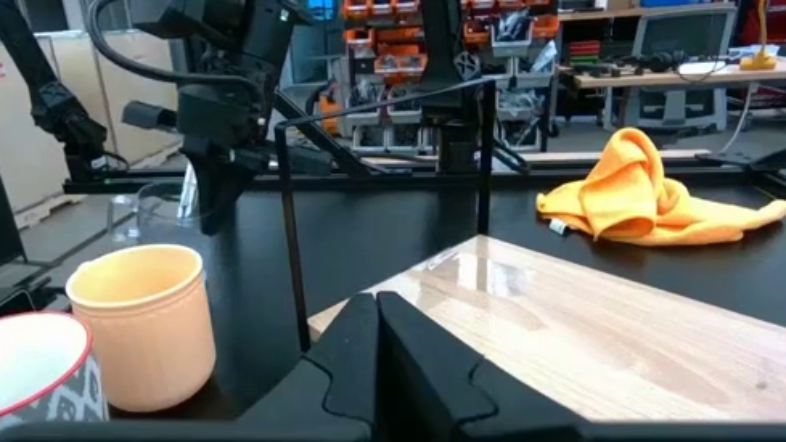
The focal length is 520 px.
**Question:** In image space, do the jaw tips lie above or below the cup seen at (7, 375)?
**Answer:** above

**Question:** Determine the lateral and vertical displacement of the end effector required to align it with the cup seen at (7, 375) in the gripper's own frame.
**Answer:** left 15.9 cm; down 9.6 cm

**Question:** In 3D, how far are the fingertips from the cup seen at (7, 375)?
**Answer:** 21.3 cm

